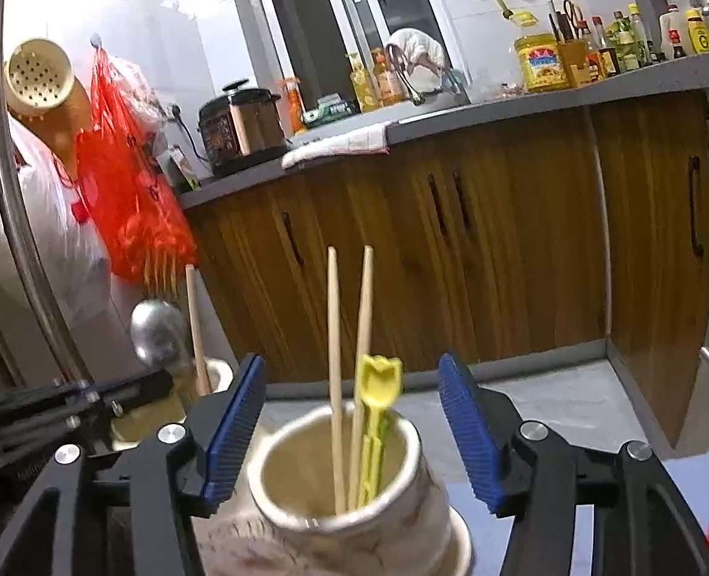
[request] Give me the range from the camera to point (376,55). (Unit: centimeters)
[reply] 135.5 centimeters, roughly.
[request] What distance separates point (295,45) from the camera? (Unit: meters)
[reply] Somewhere near 1.435 meters.
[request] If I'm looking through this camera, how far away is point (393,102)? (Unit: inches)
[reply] The depth is 53.4 inches.
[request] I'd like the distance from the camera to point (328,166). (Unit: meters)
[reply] Approximately 0.923 meters.
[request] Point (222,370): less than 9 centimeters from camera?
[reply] No.
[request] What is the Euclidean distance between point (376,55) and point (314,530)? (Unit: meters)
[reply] About 1.635 meters, straight-line.
